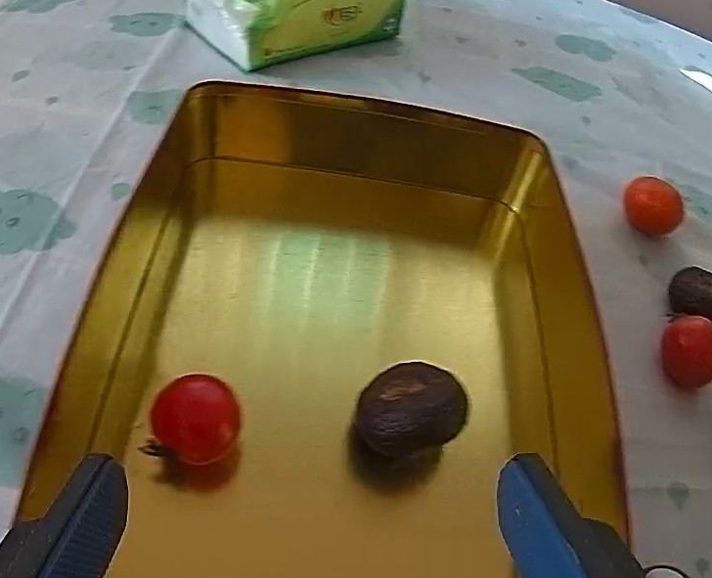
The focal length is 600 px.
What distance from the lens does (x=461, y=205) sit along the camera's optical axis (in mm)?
312

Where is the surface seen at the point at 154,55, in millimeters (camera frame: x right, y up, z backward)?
(-135, 160, -372)

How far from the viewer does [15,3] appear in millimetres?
414

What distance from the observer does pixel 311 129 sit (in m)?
0.29

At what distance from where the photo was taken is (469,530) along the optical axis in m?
0.20

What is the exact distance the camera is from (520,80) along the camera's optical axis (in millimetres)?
420

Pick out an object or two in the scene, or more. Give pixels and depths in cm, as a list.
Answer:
- red tomato (197,419): 18.7 cm
- gold tin (590,324): 21.2 cm
- dark brown fruit (412,409): 19.7 cm

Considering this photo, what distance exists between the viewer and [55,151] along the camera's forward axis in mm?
296

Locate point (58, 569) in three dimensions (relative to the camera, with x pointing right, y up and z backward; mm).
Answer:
(-43, -42, -74)

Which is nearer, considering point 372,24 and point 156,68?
point 156,68

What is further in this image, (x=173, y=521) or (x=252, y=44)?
(x=252, y=44)

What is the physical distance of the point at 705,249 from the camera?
331mm

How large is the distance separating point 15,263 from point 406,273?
181mm

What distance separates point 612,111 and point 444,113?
0.700 feet

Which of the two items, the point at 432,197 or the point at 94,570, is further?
the point at 432,197

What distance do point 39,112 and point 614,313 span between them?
13.52 inches

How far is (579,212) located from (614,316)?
0.07m

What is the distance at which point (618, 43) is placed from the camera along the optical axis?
20.34 inches
